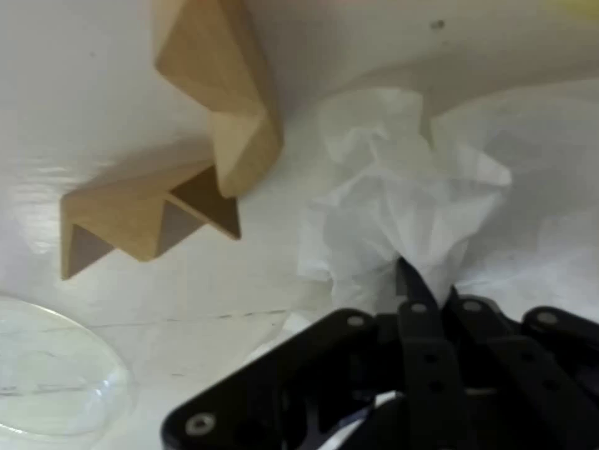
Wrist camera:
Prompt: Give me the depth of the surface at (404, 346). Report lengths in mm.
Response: 100 millimeters

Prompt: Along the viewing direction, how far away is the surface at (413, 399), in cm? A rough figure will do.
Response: 8 centimeters

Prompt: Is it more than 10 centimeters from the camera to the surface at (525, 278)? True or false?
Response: true

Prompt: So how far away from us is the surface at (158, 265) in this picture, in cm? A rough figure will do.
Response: 18 centimeters

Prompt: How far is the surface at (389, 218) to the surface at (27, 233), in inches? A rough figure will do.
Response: 5 inches

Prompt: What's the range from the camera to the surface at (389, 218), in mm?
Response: 146 millimeters

